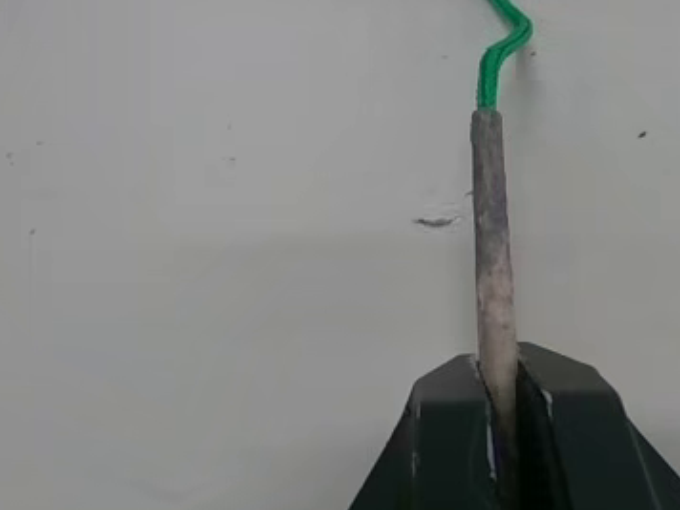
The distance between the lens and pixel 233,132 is 127 millimetres.
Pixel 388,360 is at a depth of 109 millimetres.
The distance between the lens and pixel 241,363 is 112 millimetres.
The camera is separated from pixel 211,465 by 107 millimetres.
